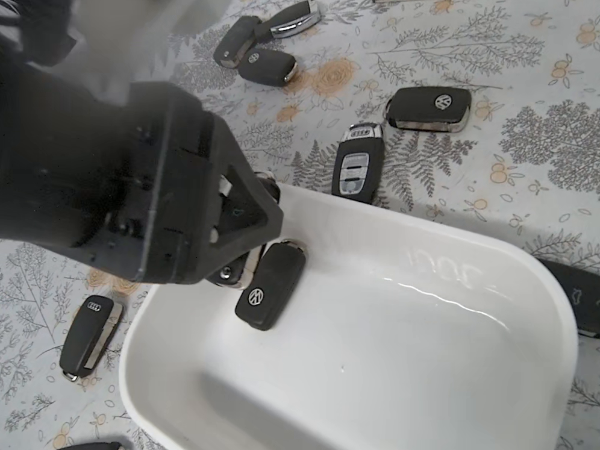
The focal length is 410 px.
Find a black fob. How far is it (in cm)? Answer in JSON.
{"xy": [423, 108], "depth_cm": 32.2}
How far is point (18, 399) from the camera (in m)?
0.368
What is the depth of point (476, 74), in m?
0.338
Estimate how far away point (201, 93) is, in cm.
46.0
